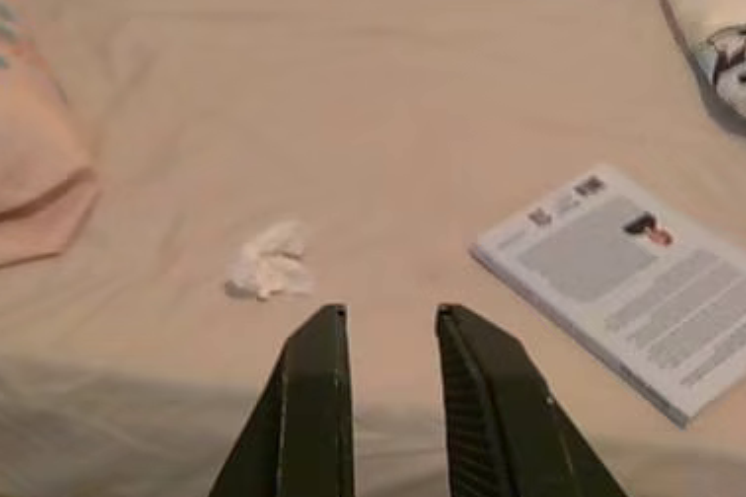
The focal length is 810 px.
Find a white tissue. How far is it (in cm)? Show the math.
Pixel: (269, 267)
Edges: (231, 265), (300, 257)
Apparent span = sqrt((300 - 231)^2 + (265 - 257)^2) = 69 px
Physical span: about 5.1 cm
Distance from the camera = focal length * physical span / apparent span = 810 * 5.1 / 69 = 59.9 cm
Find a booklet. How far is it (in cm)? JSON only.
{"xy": [660, 296], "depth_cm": 55.4}
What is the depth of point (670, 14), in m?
0.89
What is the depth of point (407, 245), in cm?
60.8
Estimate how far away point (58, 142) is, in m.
0.61
